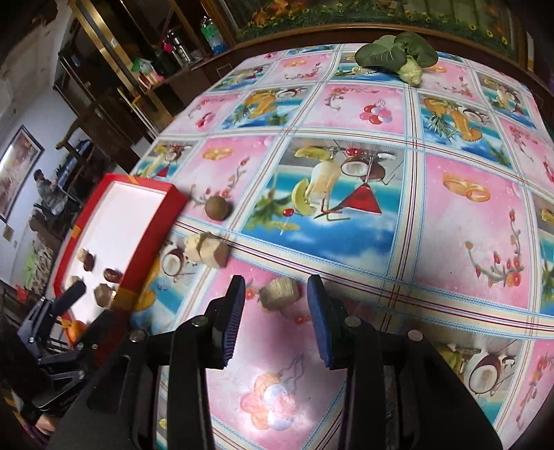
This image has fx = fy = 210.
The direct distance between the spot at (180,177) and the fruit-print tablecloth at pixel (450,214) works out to 31.0 centimetres.
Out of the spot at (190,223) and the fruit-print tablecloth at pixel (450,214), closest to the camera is the fruit-print tablecloth at pixel (450,214).
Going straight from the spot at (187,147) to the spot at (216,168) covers 11.1 centimetres.
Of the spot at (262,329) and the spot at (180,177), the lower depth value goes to the spot at (262,329).
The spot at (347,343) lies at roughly 6.9 centimetres from the camera.
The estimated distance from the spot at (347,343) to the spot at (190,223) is 19.3 centimetres.
